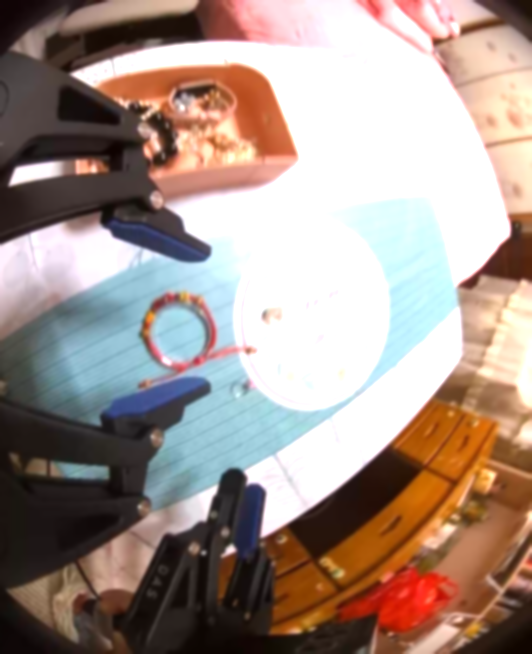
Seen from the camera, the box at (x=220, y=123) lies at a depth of 18.8 centimetres.
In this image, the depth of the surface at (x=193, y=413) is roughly 21.3 centimetres.
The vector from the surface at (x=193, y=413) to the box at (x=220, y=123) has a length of 28.3 centimetres.
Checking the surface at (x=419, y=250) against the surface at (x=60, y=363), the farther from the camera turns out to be the surface at (x=419, y=250).
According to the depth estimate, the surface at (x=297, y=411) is 26.4 centimetres from the camera.
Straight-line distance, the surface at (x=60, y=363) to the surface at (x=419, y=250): 47.9 centimetres.
